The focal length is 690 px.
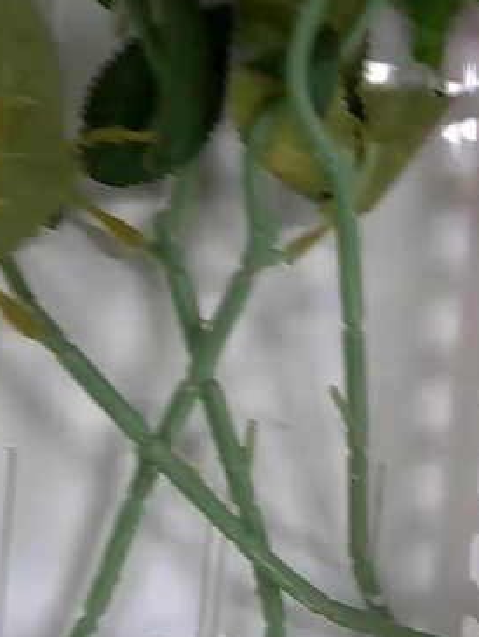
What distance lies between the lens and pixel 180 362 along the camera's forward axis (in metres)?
0.183

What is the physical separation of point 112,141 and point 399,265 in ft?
0.292

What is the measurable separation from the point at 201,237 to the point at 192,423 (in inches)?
2.00

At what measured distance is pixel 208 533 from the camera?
18.9 cm

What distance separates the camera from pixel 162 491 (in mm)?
186

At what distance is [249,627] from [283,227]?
0.112 meters

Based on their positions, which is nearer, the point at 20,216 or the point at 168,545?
the point at 20,216

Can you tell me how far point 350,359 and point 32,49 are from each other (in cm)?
11.6

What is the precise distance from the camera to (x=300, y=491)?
7.69 inches

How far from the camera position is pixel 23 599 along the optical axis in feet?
0.577

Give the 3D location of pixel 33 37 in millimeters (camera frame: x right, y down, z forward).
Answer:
(-36, -50, 119)

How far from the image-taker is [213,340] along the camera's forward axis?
173 mm

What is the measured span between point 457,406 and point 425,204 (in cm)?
5.9

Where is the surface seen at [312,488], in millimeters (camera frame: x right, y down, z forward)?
(21, 48, 196)

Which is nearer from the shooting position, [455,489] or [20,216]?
[20,216]

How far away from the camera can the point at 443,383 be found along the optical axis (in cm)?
20.2

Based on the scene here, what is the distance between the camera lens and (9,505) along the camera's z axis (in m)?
0.174

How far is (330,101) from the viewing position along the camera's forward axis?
0.479ft

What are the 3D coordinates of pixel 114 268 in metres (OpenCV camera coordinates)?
(-0.033, -0.013, 0.178)

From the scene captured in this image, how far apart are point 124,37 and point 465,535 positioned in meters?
0.165
